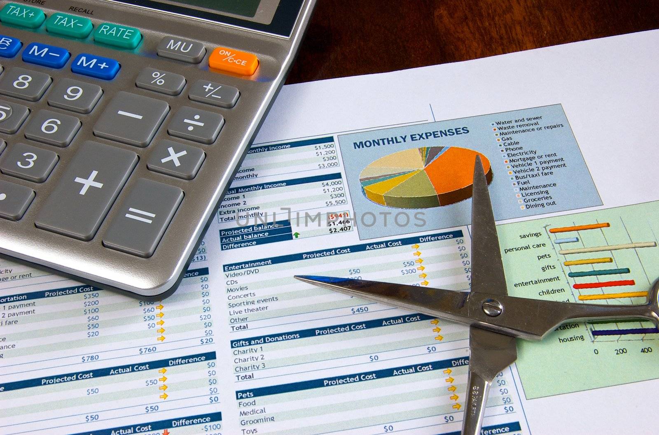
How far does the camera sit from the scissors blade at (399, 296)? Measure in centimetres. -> The scissors blade at (399, 296) sits about 26.1 cm away.
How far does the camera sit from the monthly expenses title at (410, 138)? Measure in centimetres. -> The monthly expenses title at (410, 138) sits about 30.4 cm away.
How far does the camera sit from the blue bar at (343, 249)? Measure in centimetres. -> The blue bar at (343, 249) sits about 28.2 cm away.
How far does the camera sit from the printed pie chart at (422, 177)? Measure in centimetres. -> The printed pie chart at (422, 177) sits about 29.3 cm away.
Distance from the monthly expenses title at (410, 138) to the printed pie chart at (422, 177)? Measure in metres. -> It's about 0.020 m.
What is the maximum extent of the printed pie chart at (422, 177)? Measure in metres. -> It comes to about 0.050 m.
